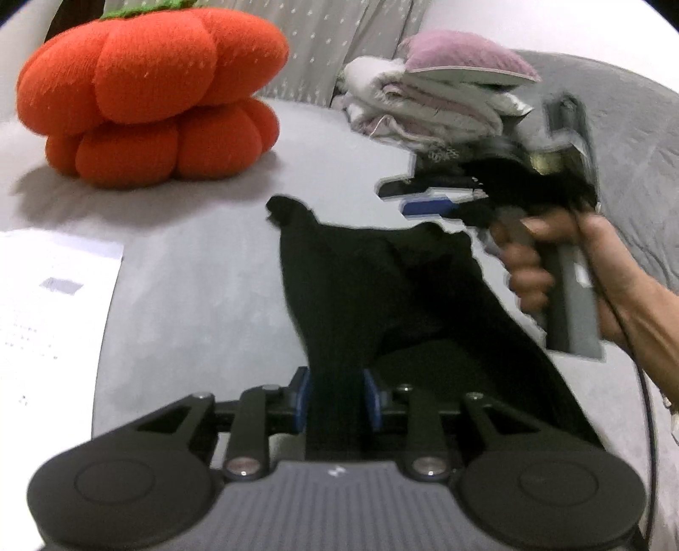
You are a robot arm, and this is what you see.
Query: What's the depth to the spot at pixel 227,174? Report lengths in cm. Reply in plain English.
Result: The picture puts the spot at pixel 227,174 at a depth of 35.8 cm.
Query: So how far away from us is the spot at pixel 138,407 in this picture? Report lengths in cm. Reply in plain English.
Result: The spot at pixel 138,407 appears at a camera distance of 13.1 cm.
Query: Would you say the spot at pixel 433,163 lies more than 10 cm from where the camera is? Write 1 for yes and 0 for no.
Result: 1
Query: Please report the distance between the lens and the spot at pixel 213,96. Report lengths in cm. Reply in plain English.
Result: The spot at pixel 213,96 appears at a camera distance of 26.3 cm.
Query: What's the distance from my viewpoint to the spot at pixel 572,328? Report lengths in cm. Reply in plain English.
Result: From where the picture was taken, the spot at pixel 572,328 is about 15.3 cm away.
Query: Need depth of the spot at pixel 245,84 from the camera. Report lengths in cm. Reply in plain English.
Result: From the lens, the spot at pixel 245,84 is about 27.0 cm away.
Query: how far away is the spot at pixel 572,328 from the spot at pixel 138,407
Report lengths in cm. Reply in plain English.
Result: The 3D distance between the spot at pixel 138,407 and the spot at pixel 572,328 comes to 24.7 cm.
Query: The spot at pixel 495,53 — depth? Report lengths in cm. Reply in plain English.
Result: By my estimate, the spot at pixel 495,53 is 60.0 cm from the camera.
